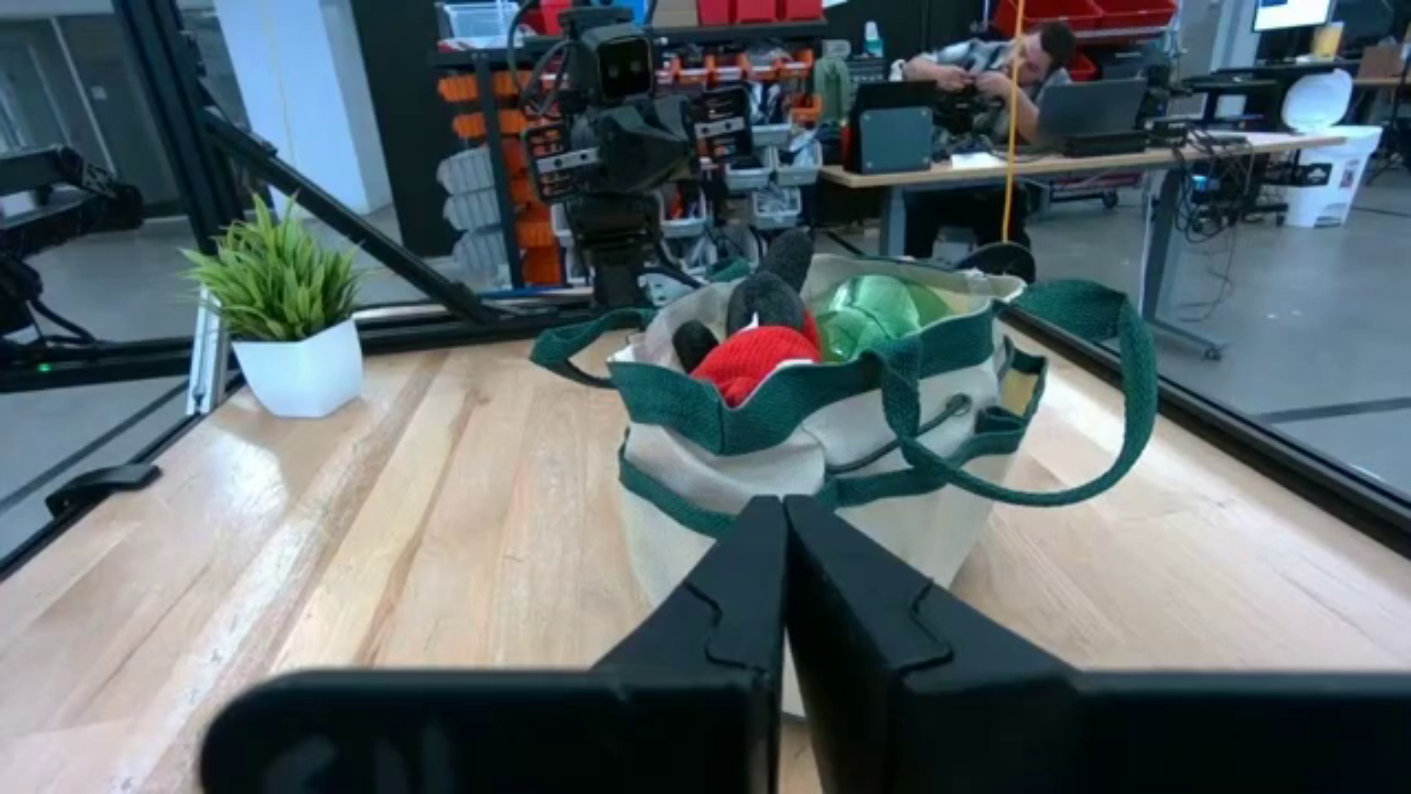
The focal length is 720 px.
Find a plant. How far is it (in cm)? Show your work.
Pixel: (281, 283)
Edges: (223, 316), (318, 244)
Size in the image = √((318 - 223)² + (316 - 244)²) = 119 px
True size ≈ 8.5 cm
Distance from the camera = focal length × true size / size in the image = 720 × 8.5 / 119 = 51.4 cm
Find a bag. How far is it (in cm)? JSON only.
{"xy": [885, 433], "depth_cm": 24.0}
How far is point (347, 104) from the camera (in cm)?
490.6
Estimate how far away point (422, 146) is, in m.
4.14
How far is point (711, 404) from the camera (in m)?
0.22
